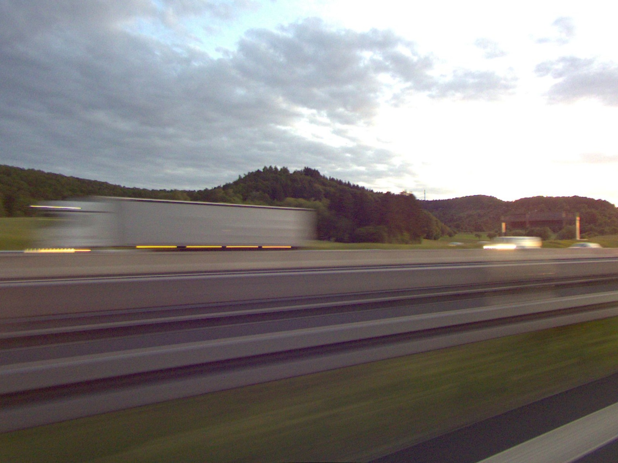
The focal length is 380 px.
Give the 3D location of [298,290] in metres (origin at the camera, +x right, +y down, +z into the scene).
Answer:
(-0.08, 0.45, 3.02)

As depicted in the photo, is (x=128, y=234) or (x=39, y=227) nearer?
(x=128, y=234)

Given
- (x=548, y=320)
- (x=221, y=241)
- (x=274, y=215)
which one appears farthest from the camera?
(x=274, y=215)

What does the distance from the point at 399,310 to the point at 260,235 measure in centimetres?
2001

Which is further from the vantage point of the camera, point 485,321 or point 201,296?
point 485,321

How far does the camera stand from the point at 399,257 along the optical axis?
23.4 metres

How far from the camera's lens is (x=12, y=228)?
64665mm

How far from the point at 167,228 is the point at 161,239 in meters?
0.75

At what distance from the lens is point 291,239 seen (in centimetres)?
2935

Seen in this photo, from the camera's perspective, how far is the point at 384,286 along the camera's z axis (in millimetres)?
3465

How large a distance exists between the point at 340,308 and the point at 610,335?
13.1ft

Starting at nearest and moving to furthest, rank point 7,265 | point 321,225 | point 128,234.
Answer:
point 7,265, point 128,234, point 321,225

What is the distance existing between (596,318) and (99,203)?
82.0 ft

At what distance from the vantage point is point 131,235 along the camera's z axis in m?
24.2

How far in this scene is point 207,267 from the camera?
702 inches

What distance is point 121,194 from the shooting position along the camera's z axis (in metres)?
24.0

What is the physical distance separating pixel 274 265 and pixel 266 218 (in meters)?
9.54

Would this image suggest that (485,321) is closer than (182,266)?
Yes

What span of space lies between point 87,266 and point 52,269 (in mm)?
1139

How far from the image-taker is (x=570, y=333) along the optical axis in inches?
200

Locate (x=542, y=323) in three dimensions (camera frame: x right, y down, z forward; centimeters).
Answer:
(267, 102, 422)

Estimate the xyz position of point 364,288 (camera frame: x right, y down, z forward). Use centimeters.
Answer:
(49, 48, 335)

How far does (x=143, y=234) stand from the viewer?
24.5 m
